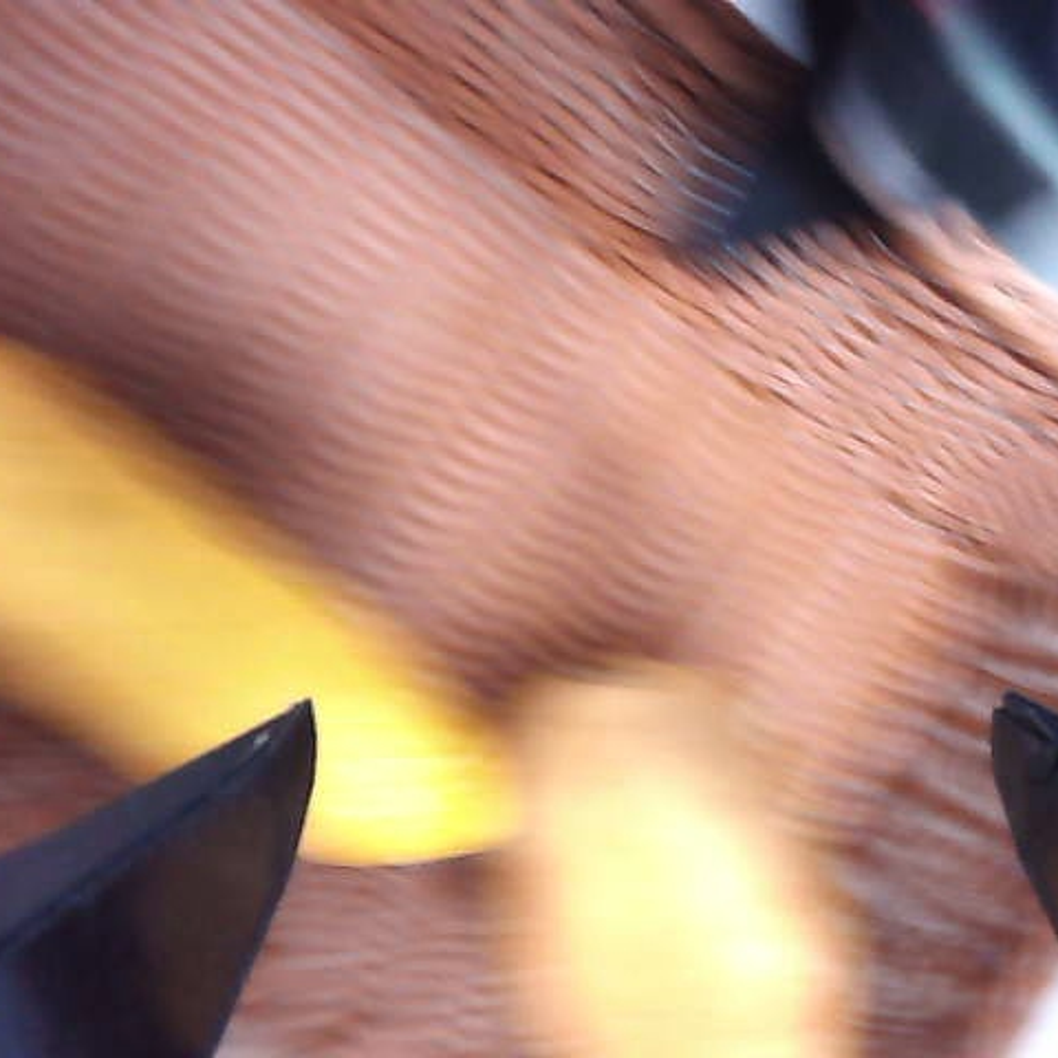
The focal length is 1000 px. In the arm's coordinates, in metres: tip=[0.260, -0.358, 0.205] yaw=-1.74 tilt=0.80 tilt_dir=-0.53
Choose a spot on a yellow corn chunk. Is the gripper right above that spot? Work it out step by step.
Yellow corn chunk: at (135, 640)
Spot straight below the gripper: (515, 807)
Offset right in the picture ~ -0.076 m
Offset up in the picture ~ 0.029 m
Picture right, in the arm's axes = (cos(yaw), sin(yaw)) = (cos(-1.74), sin(-1.74)) = (-0.168, -0.986)
Picture up, in the arm's axes = (-sin(yaw), cos(yaw)) = (0.986, -0.168)
Move = offset right * picture right + offset up * picture up = -0.076 * (-0.168, -0.986) + 0.029 * (0.986, -0.168) = (0.041, 0.070) m
Goal = tip + move = (0.260, -0.358) + (0.041, 0.070) = (0.301, -0.288) m
Length of the move = sqrt(0.041**2 + 0.070**2) = 0.081 m
Lined up (within 0.02 m)? 0.081 >= 0.02, so no
